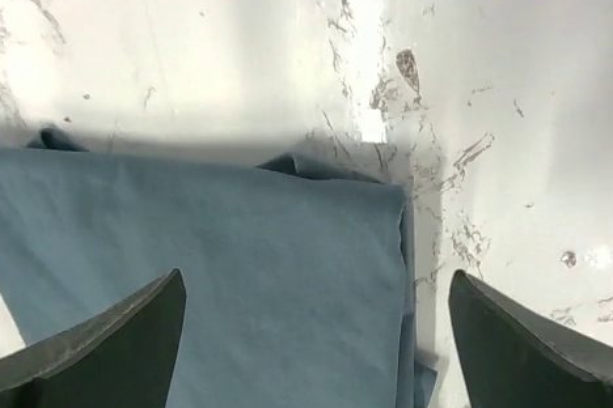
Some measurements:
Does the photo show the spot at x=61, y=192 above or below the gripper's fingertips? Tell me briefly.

The spot at x=61, y=192 appears above the gripper's fingertips in the photo.

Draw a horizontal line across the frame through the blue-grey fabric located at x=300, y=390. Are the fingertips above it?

Yes.

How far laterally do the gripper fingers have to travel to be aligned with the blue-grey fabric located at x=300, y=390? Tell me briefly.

I'd say 0.9 centimeters left.

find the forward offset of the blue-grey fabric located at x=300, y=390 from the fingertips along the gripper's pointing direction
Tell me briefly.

Around 1.8 centimeters to go.

